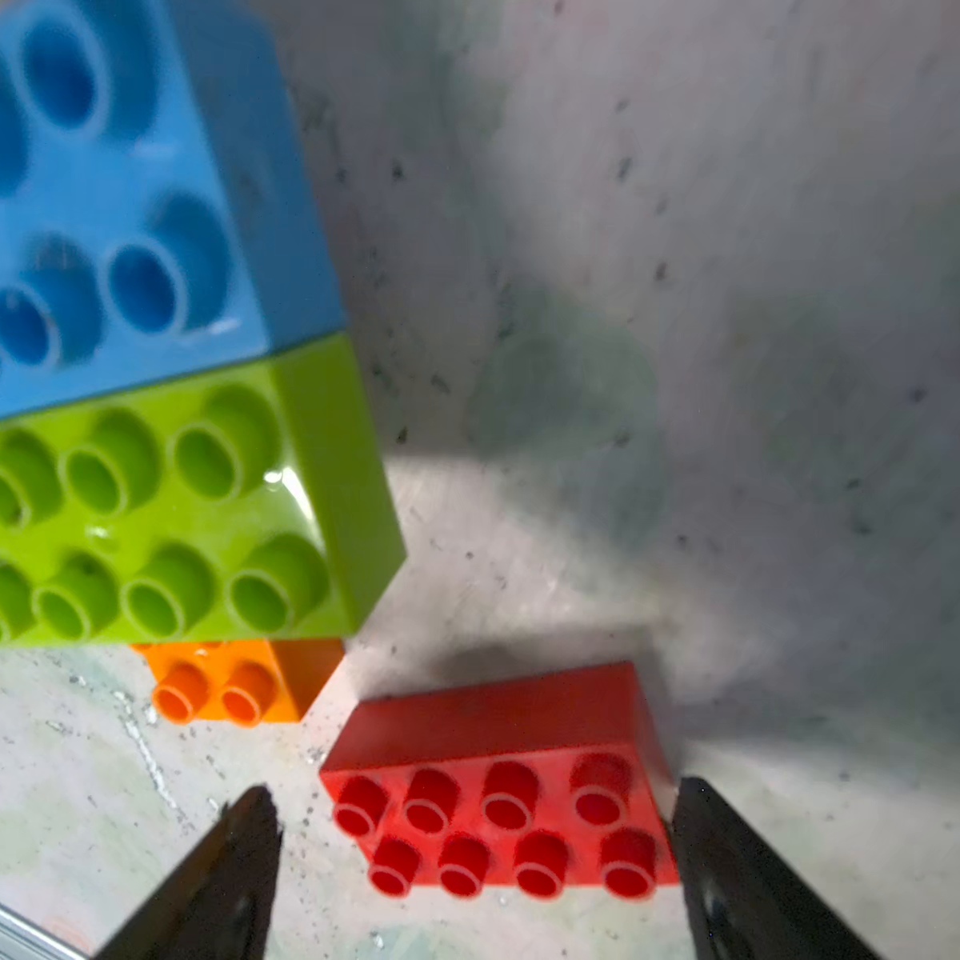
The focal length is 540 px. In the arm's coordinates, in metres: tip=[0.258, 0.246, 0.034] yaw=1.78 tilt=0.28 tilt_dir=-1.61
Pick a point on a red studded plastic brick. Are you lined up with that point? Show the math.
Red studded plastic brick: pixel (501, 798)
Where the gripper would land: (466, 801)
Offset right in the image ≈ 0.007 m
Offset up in the image ≈ 0.004 m
Image right, in the arm's axes = (cos(yaw), sin(yaw)) = (cos(1.78), sin(1.78)) = (-0.208, 0.978)
Image up, in the arm's axes = (-sin(yaw), cos(yaw)) = (-0.978, -0.208)
Move = offset right * image right + offset up * image up = 0.007 * (-0.208, 0.978) + 0.004 * (-0.978, -0.208) = (-0.005, 0.006) m
Goal = tip + move = (0.258, 0.246) + (-0.005, 0.006) = (0.253, 0.252) m
Length of the move = sqrt((-0.005)^2 + 0.006^2) = 0.008 m
Lined up (within 0.02 m)? 0.008 < 0.02, so yes
